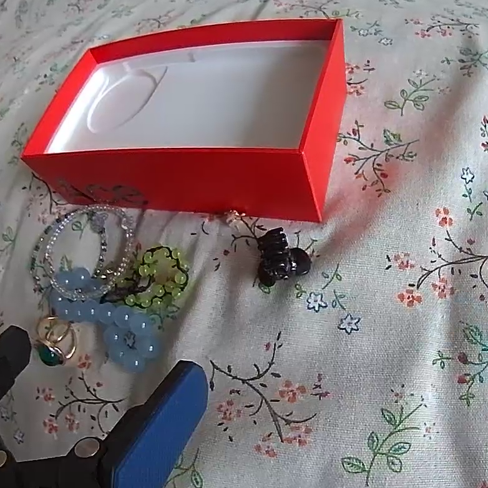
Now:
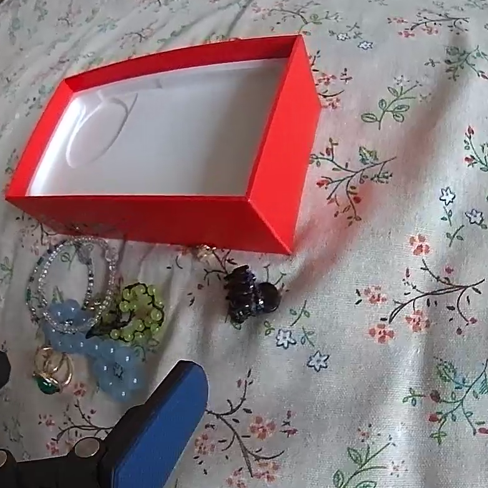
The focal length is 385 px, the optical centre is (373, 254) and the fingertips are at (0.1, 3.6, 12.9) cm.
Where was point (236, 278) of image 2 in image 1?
[269, 239]
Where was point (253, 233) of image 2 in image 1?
[287, 198]
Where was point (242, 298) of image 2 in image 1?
[276, 258]
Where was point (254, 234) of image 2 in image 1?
[287, 200]
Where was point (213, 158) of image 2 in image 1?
[252, 123]
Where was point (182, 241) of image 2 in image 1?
[208, 209]
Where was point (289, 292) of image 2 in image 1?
[320, 258]
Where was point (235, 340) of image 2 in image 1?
[264, 304]
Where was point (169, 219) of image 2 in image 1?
[206, 177]
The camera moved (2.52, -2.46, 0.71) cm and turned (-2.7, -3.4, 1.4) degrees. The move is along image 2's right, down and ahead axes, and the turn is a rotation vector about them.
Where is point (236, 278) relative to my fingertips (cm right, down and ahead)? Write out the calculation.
Same point in image 1: (269, 239)
Lens distortion: too large to triangulate
Depth by eye ≈ 16.6 cm
Right of the camera ≈ -6.2 cm
Down from the camera ≈ 1.1 cm
Offset = (right, down, depth) - fingertips = (-6.2, 1.1, 16.6) - (0.1, 3.6, 12.9) = (-6.3, -2.5, 3.7) cm
Is that point where the fingertips would close? no
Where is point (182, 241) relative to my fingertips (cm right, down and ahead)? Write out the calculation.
Same point in image 1: (208, 209)
Lens distortion: too large to triangulate
Depth by eye ≈ 18.5 cm
Right of the camera ≈ -10.1 cm
Down from the camera ≈ -0.7 cm
Offset = (right, down, depth) - fingertips = (-10.1, -0.7, 18.5) - (0.1, 3.6, 12.9) = (-10.2, -4.3, 5.6) cm
Is that point where the fingertips would close? no
